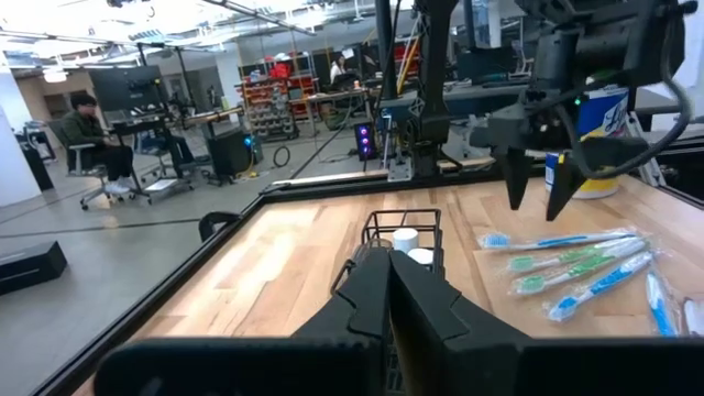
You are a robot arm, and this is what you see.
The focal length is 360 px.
(1) Can you tell me which is farther away, the person at x=89, y=131 or the surface at x=414, y=274? Answer in a sentence.
Solution: When the person at x=89, y=131 and the surface at x=414, y=274 are compared by camera distance, the farther is the person at x=89, y=131.
(2) In this image, is the surface at x=510, y=63 over 60 cm away from the camera?
Solution: yes
(3) Camera distance of the surface at x=222, y=212? Answer in a sentence.
Solution: Seen from the camera, the surface at x=222, y=212 lies at a depth of 64.6 cm.
(4) Between the surface at x=640, y=144 and the surface at x=256, y=254, which is further from where the shot was taken? Answer in a sentence.
Solution: Out of the surface at x=256, y=254 and the surface at x=640, y=144, the one further from the camera is the surface at x=256, y=254.
(5) Is it the surface at x=30, y=260 or the surface at x=91, y=132 that's farther from the camera? Answer in a sentence.
Solution: From the camera's viewpoint, the farther of the surface at x=30, y=260 and the surface at x=91, y=132 is the surface at x=91, y=132.
